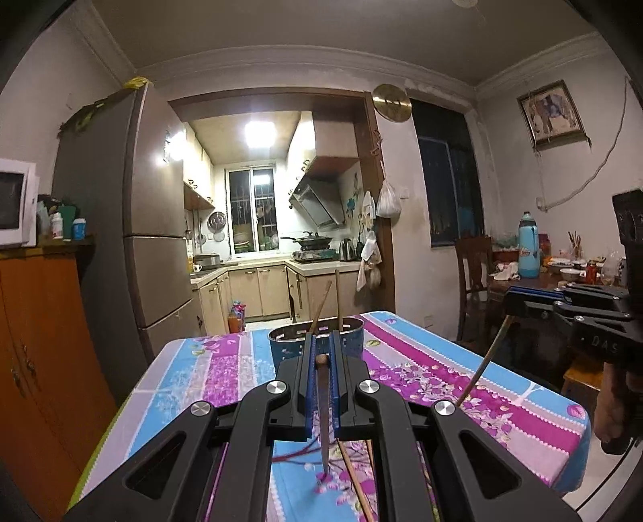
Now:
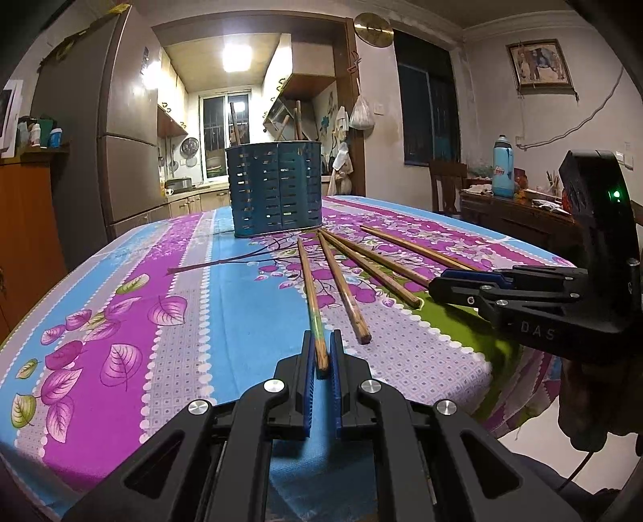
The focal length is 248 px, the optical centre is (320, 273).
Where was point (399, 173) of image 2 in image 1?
[427, 258]
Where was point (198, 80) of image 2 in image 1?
[223, 153]
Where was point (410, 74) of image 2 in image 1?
[430, 148]
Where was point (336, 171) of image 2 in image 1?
[365, 261]
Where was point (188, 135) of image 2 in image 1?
[215, 209]
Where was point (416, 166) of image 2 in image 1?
[442, 247]
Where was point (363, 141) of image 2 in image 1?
[391, 229]
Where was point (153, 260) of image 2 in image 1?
hidden
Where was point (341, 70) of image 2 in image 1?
[364, 151]
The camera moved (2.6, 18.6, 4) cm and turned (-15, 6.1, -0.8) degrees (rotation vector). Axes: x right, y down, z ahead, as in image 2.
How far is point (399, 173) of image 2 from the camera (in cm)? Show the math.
Same point in image 1: (427, 258)
Lens distortion: too large to triangulate
Estimated depth ≈ 168.4 cm
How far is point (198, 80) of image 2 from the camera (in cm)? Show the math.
Same point in image 1: (223, 153)
Lens distortion: too large to triangulate
Estimated depth ≈ 217.2 cm
